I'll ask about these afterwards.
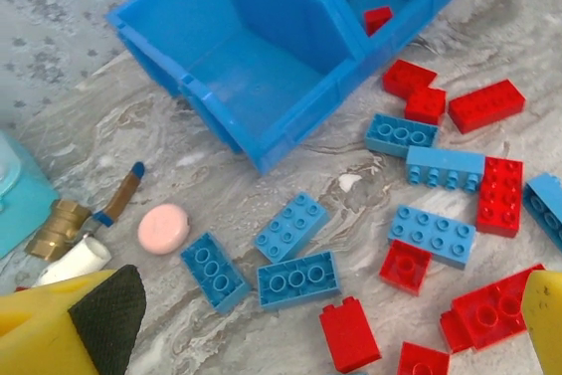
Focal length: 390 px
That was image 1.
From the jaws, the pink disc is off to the left as seen in the photo.
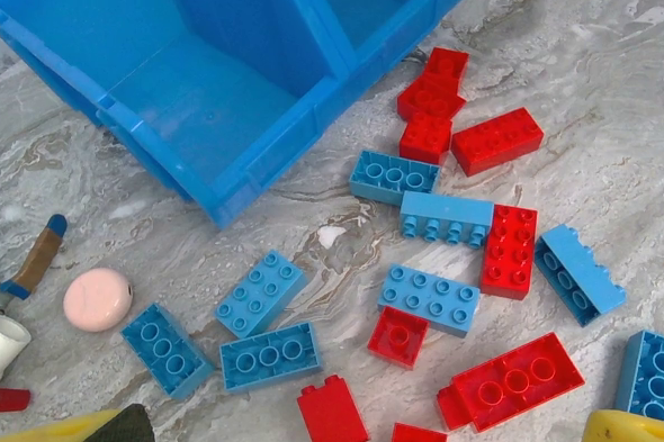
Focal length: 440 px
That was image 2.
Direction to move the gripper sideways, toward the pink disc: left.
